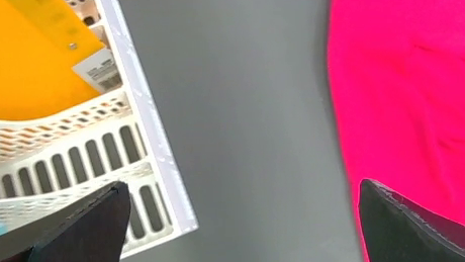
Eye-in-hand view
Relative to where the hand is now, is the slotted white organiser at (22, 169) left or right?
Left.
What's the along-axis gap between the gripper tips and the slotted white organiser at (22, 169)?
20.9 centimeters.
